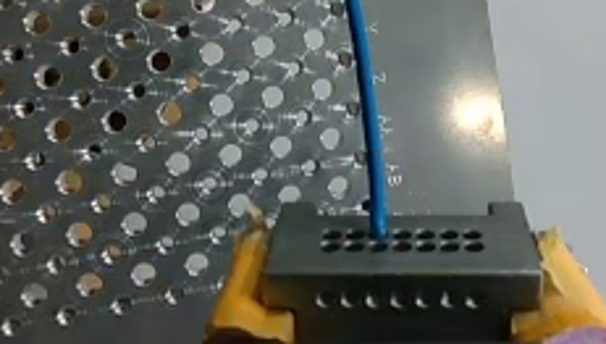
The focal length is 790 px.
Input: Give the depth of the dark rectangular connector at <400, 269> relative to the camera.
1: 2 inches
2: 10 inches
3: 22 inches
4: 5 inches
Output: 4
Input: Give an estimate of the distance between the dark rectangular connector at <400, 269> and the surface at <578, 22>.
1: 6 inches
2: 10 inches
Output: 2
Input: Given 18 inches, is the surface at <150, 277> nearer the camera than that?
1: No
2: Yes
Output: 2
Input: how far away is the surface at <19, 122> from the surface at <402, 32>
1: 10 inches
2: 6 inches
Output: 2
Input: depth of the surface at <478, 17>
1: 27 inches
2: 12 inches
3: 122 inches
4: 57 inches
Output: 2
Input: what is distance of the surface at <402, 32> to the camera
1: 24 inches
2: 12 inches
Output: 2
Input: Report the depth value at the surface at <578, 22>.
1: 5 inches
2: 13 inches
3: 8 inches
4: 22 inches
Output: 2
